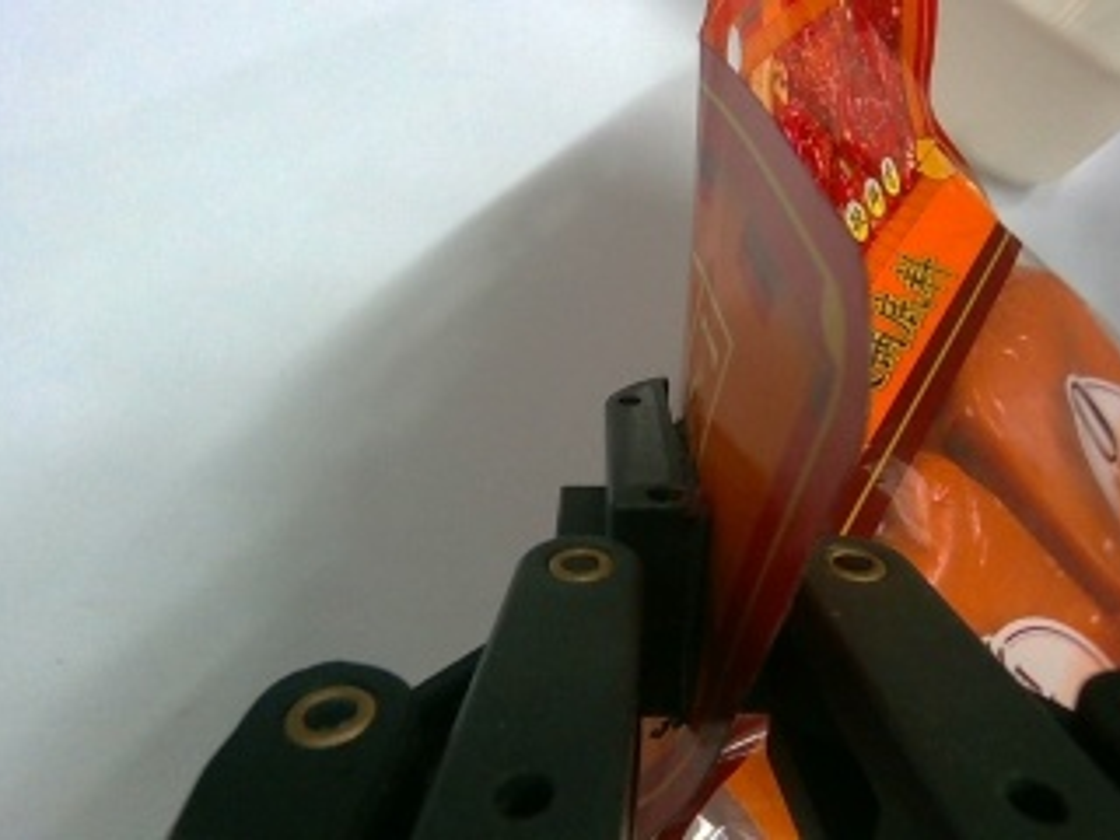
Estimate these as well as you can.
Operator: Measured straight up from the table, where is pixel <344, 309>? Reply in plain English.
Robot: Relative to the table, the height of pixel <344, 309> is 0.0 cm.
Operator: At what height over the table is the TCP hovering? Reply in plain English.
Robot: The tool tip's height over the table is 4.6 cm.
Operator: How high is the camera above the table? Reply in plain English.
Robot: The camera is 14.1 cm above the table.
